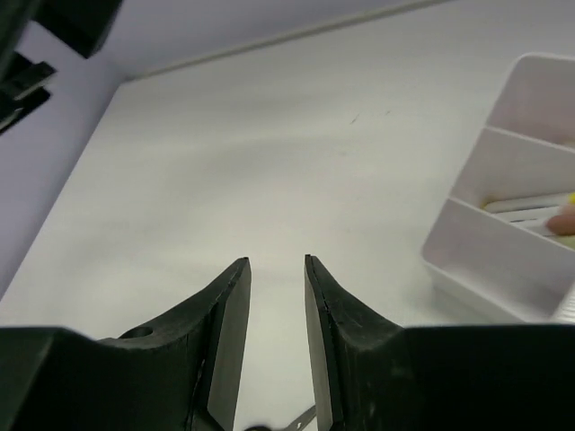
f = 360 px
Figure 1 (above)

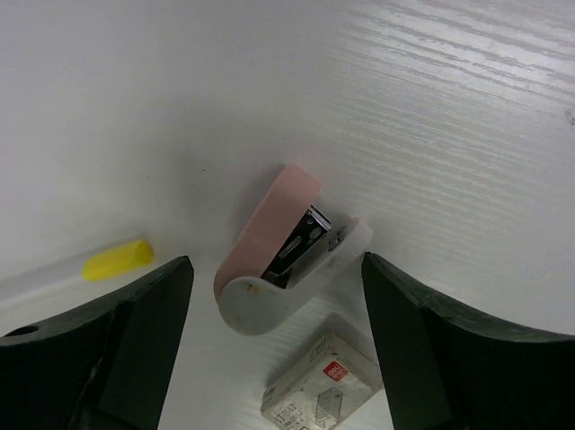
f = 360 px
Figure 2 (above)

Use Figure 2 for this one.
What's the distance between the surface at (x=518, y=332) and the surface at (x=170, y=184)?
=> Just about 13.8 centimeters.
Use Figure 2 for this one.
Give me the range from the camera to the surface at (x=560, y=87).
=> About 12.9 centimeters from the camera.
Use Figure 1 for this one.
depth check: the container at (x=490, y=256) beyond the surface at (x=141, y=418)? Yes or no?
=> Yes
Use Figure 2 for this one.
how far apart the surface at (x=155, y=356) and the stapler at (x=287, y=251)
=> My estimate is 5.8 centimeters.
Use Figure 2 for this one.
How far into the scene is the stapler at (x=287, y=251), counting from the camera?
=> Roughly 13.7 centimeters.
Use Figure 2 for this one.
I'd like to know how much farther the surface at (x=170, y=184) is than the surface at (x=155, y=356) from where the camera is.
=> 4.9 centimeters farther.
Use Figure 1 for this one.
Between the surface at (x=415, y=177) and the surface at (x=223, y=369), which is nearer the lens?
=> The surface at (x=223, y=369) is in front.
